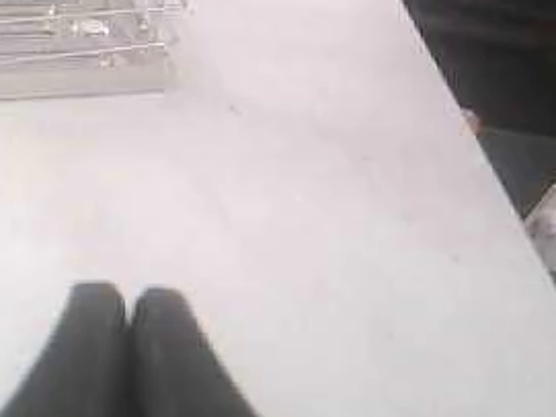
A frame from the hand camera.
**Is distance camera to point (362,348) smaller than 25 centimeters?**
No

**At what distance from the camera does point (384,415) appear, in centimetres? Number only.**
34.0

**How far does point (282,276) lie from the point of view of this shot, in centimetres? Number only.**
37.2

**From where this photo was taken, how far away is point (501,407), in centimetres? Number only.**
35.8

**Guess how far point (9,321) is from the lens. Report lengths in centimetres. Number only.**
31.7

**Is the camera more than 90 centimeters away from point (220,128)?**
No

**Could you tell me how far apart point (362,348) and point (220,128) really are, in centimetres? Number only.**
11.7

